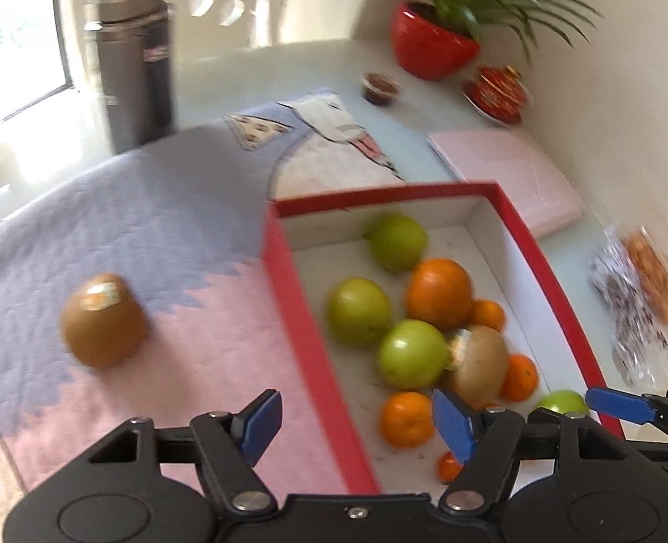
Give me the range from the camera to the quilted mat at (136, 219). Say it as you would aloud. -> Two hundred seventy-seven millimetres
Let me know the depth of the point at (369, 237). Say it as you would aloud. -> Three hundred millimetres
Work out how far the point at (573, 145) is from the camera's viewpoint. Say it as you would aloud. -> Five hundred two millimetres
Going by depth from the camera, is the point at (61, 461) the nearer one relative to the point at (452, 7)? -> Yes
Can you tell how far the point at (301, 132) is from the camera? Say it as you would aloud. -> Three hundred fifty-six millimetres
What is the Euclidean distance between the quilted mat at (136, 219) and the point at (369, 237)? Say it as you would aloud. -> Two hundred millimetres
